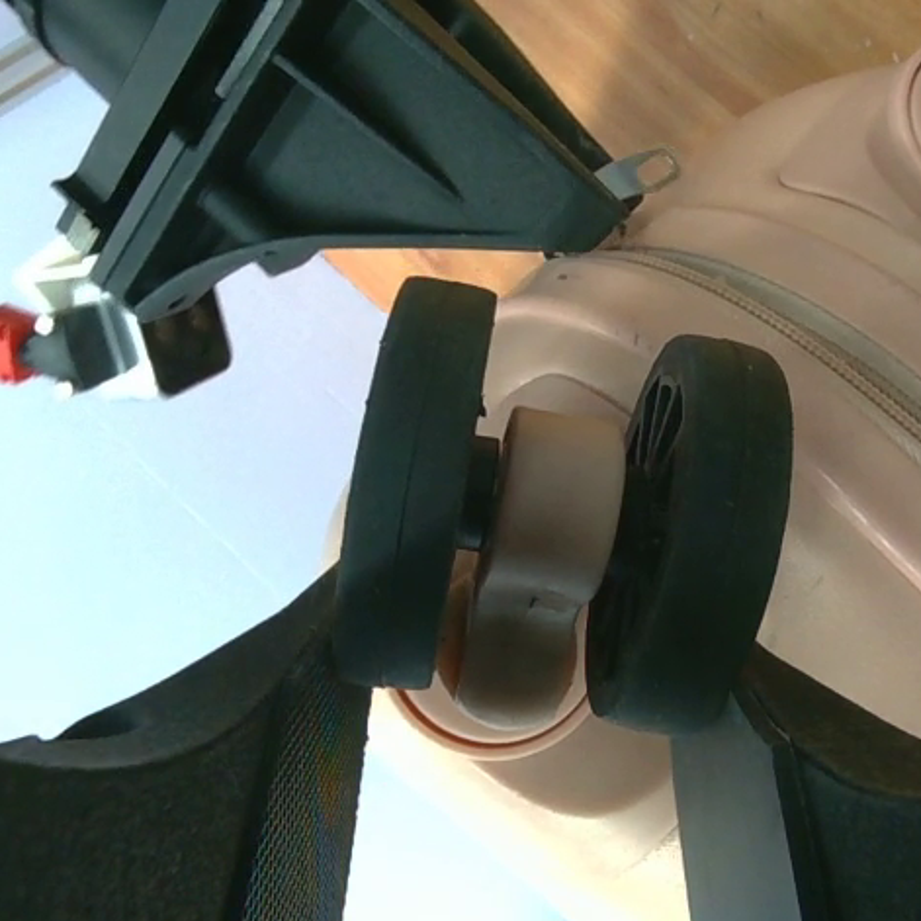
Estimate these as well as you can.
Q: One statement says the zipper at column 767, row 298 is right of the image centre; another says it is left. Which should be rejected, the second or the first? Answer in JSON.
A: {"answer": "the second"}
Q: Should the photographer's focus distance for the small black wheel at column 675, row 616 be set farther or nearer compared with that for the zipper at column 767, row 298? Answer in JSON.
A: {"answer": "nearer"}
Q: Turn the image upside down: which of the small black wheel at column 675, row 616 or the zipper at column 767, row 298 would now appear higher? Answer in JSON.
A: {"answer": "the small black wheel"}
